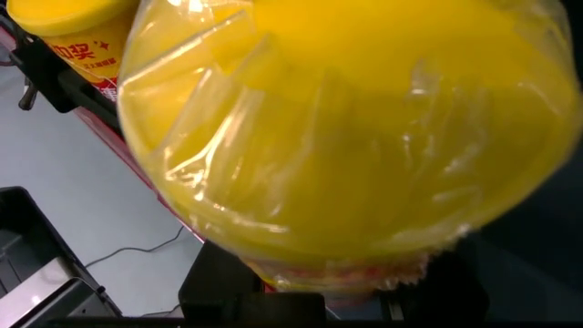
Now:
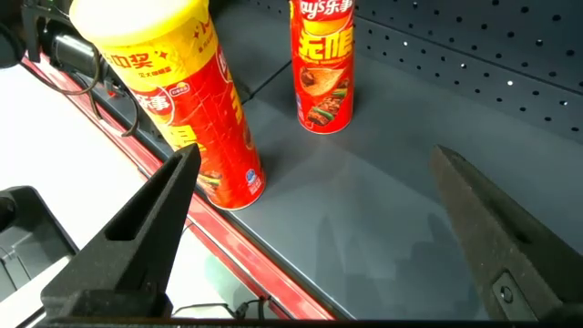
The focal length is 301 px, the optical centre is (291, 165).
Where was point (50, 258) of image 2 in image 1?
[40, 260]
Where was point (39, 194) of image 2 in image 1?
[29, 196]
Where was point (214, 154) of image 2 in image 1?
hidden
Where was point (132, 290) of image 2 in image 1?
on the gripper
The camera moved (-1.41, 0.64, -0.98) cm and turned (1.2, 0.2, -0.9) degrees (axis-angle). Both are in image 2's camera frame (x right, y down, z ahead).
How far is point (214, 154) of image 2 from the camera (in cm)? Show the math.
In image 1: hidden, so can't triangulate
Estimated depth ≈ 23.2 cm
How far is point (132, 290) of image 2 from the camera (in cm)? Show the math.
In image 1: it moves with the camera, so can't triangulate
Estimated depth ≈ 6.9 cm
